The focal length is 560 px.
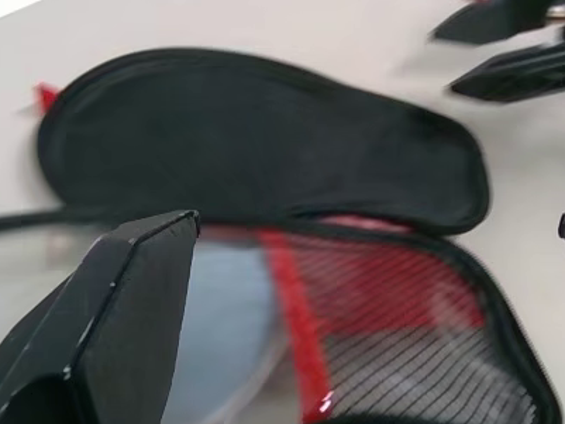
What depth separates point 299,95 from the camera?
0.369 meters

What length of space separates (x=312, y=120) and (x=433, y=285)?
142 mm

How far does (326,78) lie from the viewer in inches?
14.96

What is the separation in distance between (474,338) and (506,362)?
1.7 centimetres

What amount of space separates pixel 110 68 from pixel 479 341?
29.2cm

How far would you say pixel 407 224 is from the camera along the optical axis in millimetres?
297

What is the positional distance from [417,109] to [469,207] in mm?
88

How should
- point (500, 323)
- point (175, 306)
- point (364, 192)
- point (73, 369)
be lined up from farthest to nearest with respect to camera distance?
point (364, 192)
point (500, 323)
point (175, 306)
point (73, 369)

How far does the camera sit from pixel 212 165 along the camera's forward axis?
326 millimetres

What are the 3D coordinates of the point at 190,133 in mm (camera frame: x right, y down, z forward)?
(-55, -48, 345)

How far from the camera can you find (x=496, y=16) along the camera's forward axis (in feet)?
1.056

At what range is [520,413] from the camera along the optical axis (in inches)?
8.49

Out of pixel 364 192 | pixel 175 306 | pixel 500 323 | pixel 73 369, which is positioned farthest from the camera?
pixel 364 192

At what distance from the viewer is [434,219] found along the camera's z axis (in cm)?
29.9

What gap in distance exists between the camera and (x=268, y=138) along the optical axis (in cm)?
34.3

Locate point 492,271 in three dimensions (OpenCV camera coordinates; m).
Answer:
(0.109, 0.031, 0.281)

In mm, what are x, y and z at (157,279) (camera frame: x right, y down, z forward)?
(-18, 10, 83)

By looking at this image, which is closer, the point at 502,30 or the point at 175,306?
the point at 175,306

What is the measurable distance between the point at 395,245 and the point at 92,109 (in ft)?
0.683

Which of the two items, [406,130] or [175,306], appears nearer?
[175,306]

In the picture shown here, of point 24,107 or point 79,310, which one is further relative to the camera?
point 24,107

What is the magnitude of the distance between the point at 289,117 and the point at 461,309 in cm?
16.7

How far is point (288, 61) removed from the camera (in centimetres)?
40.2
